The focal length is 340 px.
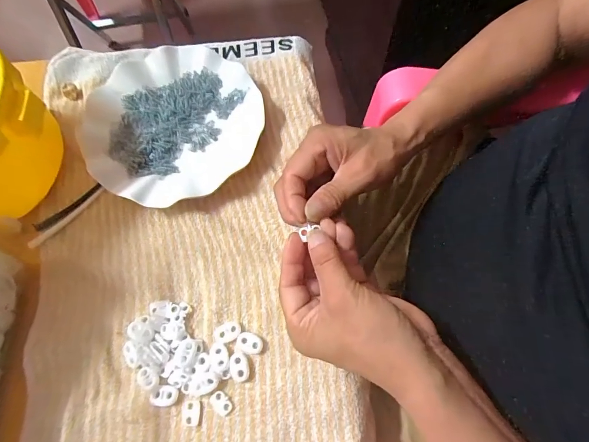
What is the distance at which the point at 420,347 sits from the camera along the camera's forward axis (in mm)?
215

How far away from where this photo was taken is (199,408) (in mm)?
273

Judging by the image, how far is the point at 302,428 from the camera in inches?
10.57

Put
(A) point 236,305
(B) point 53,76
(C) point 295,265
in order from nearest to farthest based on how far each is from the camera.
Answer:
(C) point 295,265 < (A) point 236,305 < (B) point 53,76

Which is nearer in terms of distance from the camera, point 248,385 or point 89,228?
point 248,385

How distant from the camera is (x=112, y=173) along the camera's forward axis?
12.89 inches

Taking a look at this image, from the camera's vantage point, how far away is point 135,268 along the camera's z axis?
0.314 m

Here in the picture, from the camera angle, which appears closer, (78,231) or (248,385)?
(248,385)

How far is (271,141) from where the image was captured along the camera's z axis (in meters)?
0.349

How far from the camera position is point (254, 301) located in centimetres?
30.2

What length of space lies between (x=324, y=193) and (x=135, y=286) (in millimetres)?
193

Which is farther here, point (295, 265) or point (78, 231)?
point (78, 231)

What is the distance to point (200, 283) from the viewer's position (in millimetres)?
308

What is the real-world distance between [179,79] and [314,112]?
15.4cm

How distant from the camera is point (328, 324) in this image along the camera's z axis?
0.229 metres

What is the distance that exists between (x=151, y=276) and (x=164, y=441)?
0.135 meters

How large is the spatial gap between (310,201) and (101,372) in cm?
22.8

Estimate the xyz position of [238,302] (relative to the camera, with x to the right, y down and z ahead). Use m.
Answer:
(-0.051, 0.073, 0.302)

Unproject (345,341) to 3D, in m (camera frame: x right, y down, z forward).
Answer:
(0.034, 0.080, 0.222)

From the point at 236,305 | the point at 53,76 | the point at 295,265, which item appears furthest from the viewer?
the point at 53,76

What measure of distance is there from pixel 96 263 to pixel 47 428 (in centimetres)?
13.5

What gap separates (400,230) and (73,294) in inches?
12.96

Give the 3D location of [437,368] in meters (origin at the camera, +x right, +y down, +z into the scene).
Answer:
(0.091, 0.093, 0.212)
